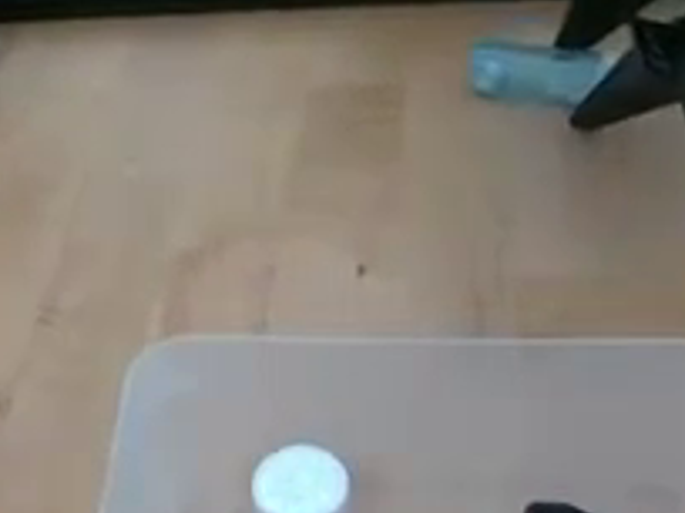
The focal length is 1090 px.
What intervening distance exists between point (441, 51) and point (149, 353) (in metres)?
0.28

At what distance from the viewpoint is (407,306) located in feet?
1.41

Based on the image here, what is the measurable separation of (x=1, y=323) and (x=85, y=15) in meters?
0.22

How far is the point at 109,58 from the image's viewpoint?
562 millimetres

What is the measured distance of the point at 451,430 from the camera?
35.3 centimetres

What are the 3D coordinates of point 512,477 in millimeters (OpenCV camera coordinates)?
(55, 74, 369)

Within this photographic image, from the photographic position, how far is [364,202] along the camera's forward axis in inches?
18.62

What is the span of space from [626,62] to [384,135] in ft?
0.35

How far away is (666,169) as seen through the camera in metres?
0.48

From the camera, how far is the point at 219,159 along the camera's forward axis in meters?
0.50

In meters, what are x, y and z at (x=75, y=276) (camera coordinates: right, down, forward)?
(-0.113, 0.008, 0.448)

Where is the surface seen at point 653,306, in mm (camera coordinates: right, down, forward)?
(111, 20, 424)

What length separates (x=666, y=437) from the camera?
35.1 centimetres

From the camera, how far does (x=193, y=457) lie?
1.157 ft

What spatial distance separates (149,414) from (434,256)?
162mm

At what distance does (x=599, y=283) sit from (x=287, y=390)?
149 mm

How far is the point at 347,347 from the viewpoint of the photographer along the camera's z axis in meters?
0.33
